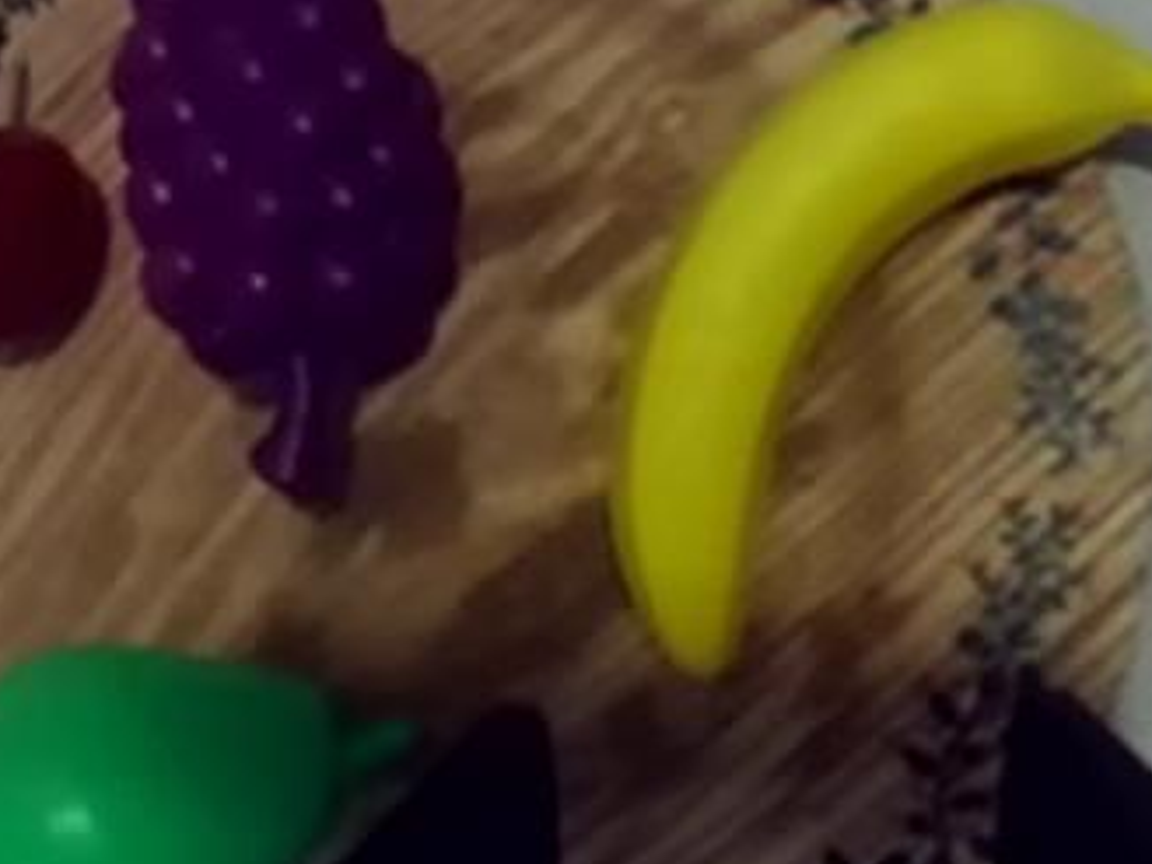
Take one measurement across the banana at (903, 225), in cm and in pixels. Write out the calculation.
Physical span ~ 13.8 cm
Endpoints: (614, 531), (1091, 28)
Apparent span = sqrt((1091 - 614)**2 + (531 - 28)**2) = 693 px
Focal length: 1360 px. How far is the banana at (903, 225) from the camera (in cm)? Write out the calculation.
Depth = focal length * physical span / apparent span = 1360 * 13.8 / 693 = 27.1 cm
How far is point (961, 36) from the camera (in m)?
0.250
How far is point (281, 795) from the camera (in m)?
0.250
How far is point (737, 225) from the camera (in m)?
0.252
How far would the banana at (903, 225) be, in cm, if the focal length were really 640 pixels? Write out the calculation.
Depth = focal length * physical span / apparent span = 640 * 13.8 / 693 = 12.7 cm
